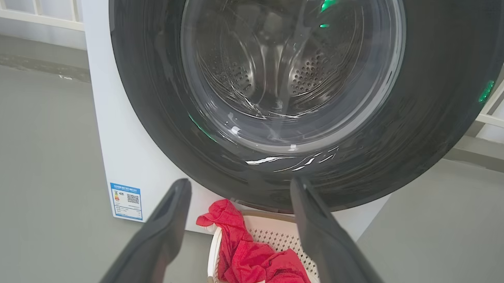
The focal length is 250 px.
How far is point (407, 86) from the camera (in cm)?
35.8
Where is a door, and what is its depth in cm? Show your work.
Location: (452, 93)
Edge pixels: (124, 88), (491, 88)
Span in pixels = 491 - 124 = 367 px
Actual span ≈ 50.0 cm
Distance from the camera = focal length × actual span / span in pixels = 250 × 50.0 / 367 = 34.1 cm
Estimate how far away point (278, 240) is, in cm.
60.9
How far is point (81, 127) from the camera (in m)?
0.969
